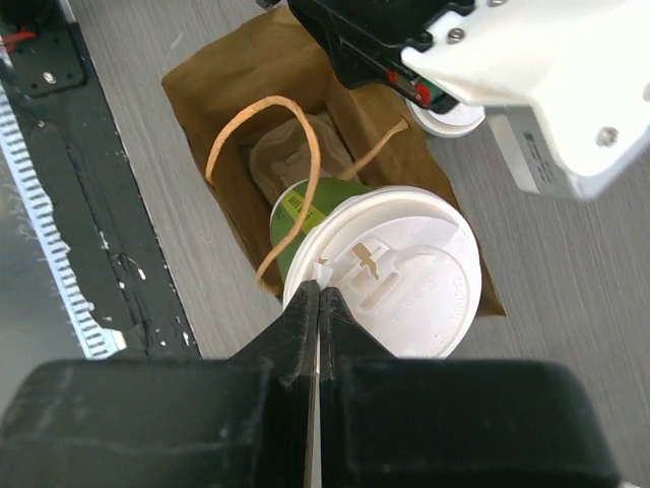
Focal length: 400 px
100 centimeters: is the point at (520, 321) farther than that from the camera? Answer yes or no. No.
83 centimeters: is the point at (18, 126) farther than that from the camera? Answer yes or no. No.
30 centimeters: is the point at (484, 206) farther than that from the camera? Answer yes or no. Yes.
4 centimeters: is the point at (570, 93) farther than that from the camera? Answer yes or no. Yes.
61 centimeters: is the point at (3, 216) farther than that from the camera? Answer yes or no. No.
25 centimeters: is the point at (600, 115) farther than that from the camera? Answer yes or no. No.
